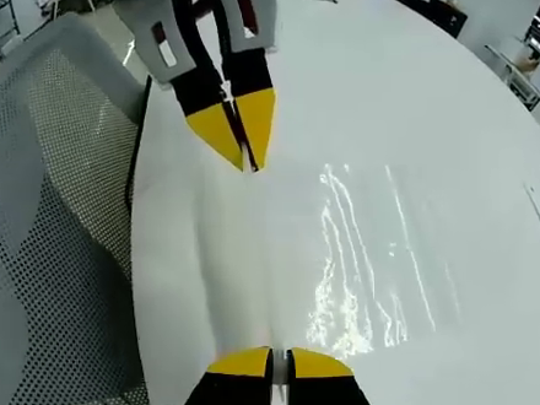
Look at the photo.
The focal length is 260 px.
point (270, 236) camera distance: 7.9in
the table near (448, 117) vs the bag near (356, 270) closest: the bag
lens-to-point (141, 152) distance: 9.2in
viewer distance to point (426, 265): 7.9in
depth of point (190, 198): 8.4in
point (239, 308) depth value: 6.7in
